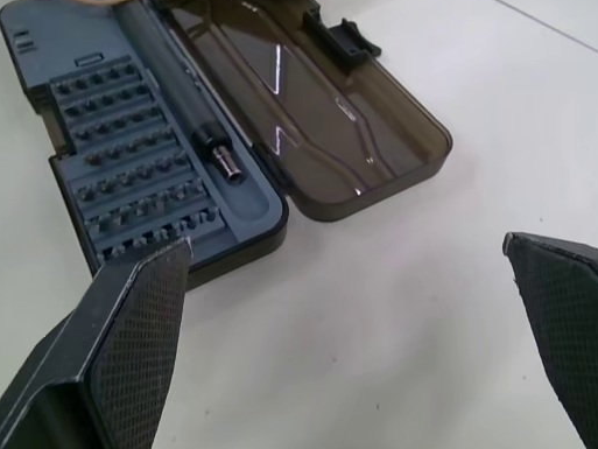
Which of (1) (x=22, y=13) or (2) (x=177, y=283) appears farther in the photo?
(1) (x=22, y=13)

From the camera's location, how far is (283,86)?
0.807ft

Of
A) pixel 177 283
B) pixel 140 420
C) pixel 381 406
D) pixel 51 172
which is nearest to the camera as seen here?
pixel 140 420

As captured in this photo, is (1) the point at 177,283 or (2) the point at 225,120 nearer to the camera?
(1) the point at 177,283

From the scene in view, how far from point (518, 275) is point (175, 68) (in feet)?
0.620

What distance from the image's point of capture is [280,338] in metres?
0.171

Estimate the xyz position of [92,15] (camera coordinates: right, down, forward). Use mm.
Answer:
(-116, -117, 252)

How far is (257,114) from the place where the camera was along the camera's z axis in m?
0.230

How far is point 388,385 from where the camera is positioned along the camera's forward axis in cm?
16.3

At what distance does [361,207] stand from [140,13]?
6.48 inches

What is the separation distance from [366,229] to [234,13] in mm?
169

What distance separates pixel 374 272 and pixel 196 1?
0.208 metres

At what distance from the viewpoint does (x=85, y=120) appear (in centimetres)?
21.2

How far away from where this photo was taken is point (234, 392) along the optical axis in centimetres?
15.7

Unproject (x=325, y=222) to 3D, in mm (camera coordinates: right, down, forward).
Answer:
(12, -1, 204)

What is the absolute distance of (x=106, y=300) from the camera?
68 millimetres

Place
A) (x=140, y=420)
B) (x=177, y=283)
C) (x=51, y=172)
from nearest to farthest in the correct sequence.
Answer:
1. (x=140, y=420)
2. (x=177, y=283)
3. (x=51, y=172)

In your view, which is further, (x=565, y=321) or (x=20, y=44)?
(x=20, y=44)

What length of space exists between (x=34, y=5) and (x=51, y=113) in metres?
0.084

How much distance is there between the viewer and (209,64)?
0.826 ft

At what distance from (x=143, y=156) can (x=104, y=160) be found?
0.017 meters

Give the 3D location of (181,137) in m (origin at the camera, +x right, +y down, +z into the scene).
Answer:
(-0.054, -0.040, 0.210)

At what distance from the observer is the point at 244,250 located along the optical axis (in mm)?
184
